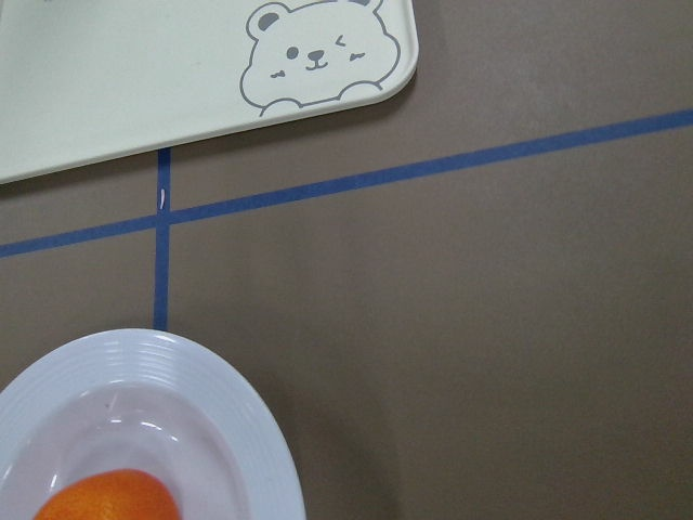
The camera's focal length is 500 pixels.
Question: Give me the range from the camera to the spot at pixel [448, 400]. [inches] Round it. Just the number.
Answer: 11

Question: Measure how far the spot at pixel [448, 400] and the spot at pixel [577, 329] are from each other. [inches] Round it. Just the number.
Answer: 3

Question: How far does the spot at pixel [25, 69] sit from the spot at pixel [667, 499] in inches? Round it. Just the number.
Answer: 21

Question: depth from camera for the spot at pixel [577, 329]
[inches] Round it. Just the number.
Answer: 10

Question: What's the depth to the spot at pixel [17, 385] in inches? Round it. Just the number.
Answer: 12

